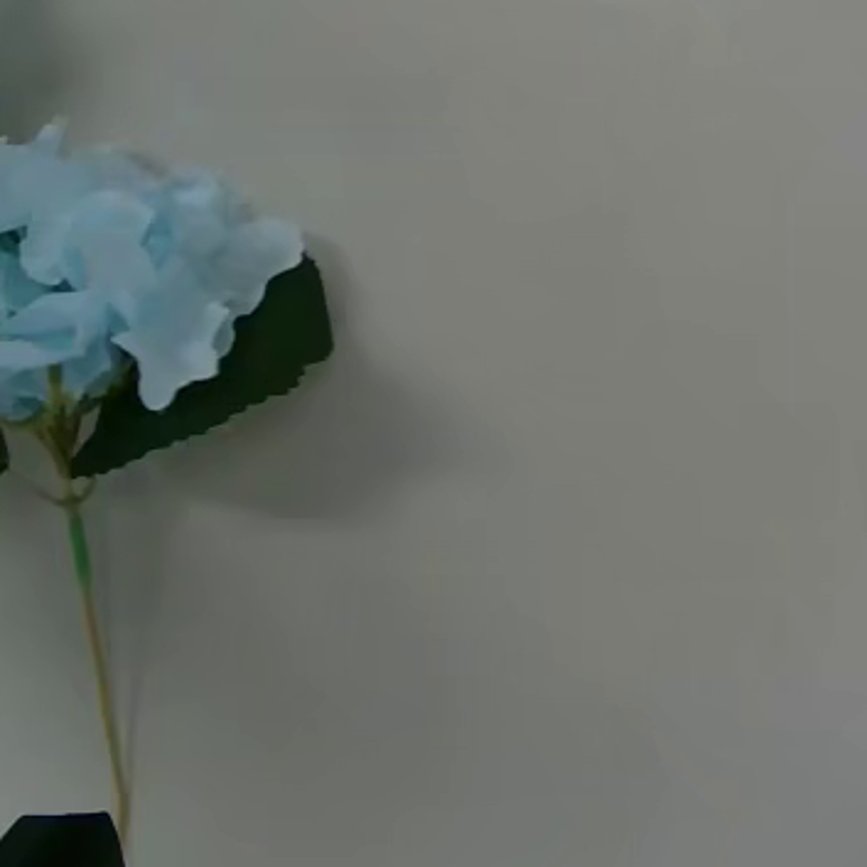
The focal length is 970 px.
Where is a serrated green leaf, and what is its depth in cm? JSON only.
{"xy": [291, 325], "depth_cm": 28.8}
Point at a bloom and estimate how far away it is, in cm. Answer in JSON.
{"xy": [87, 266], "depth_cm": 27.2}
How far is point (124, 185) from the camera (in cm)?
30.0
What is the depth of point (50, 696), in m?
0.39
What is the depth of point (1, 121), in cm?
35.1
